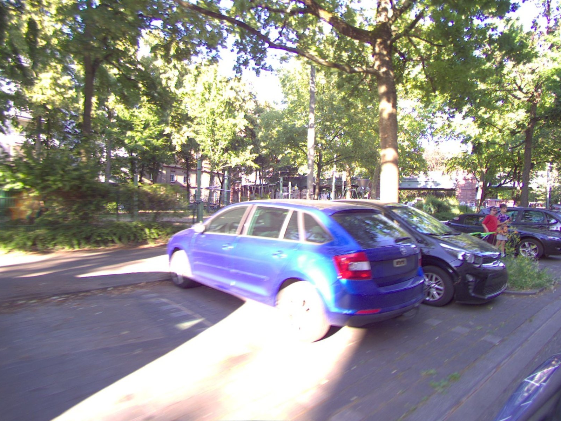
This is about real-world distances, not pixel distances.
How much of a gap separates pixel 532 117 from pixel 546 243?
29.9ft

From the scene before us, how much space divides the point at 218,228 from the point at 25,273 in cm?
345

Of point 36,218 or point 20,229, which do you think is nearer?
point 20,229

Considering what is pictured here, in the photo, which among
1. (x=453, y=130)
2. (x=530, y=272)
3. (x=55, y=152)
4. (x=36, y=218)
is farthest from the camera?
(x=453, y=130)

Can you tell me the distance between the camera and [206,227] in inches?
202

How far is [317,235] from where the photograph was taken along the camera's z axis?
3.72 m

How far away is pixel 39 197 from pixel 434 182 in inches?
2596

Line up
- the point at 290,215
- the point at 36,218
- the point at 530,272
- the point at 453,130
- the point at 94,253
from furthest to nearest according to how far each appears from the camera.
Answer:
the point at 453,130 > the point at 36,218 > the point at 94,253 > the point at 530,272 > the point at 290,215

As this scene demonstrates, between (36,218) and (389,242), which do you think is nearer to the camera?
(389,242)

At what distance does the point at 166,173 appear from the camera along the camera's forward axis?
5373cm

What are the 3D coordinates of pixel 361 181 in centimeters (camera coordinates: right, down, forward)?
(645, -223, 2845)

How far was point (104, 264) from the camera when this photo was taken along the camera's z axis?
21.3ft

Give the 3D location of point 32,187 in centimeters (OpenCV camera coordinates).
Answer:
(-569, -50, 761)

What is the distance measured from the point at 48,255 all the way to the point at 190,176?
53127 millimetres

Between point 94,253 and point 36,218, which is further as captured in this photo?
point 36,218

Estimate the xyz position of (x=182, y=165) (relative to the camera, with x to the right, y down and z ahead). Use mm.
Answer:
(-14296, -6390, 49916)

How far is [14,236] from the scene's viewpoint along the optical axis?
7.35m

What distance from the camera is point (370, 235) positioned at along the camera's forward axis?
368cm

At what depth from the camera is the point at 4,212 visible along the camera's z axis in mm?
8186

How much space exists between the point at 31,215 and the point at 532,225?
573 inches

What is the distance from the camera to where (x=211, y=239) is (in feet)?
16.1

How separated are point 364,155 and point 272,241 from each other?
1863cm

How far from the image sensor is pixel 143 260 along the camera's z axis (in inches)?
274
